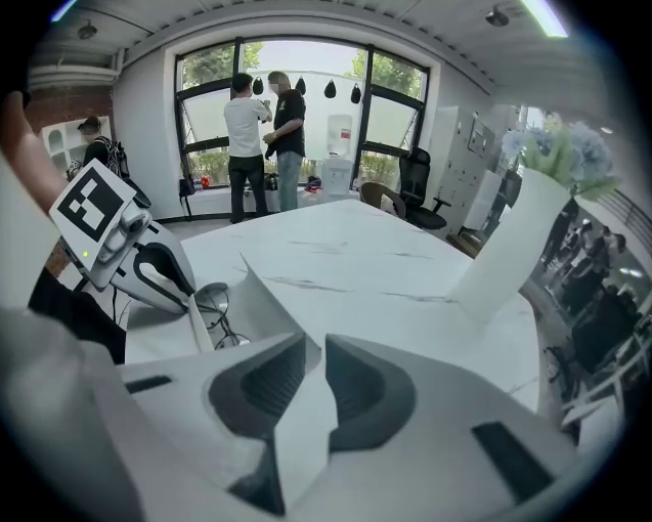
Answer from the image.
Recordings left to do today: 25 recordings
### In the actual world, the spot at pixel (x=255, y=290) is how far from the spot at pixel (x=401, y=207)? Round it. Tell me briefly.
Estimated: 161 cm.

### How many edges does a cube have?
A cube has 12 edges.

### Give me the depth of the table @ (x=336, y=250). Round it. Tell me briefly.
About 30 cm.

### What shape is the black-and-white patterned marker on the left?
Square

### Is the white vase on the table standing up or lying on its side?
The vase is standing up.

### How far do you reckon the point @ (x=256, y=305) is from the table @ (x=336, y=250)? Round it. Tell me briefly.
Roughly 18 cm.

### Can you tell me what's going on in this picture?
A gripper's jaws reach toward a white marbled table with a vase of flowers on it, while people stand around the room and two of them talk near a big window.

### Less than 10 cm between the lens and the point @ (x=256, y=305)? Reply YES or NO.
NO

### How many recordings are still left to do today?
There are 25 recordings left to do today.

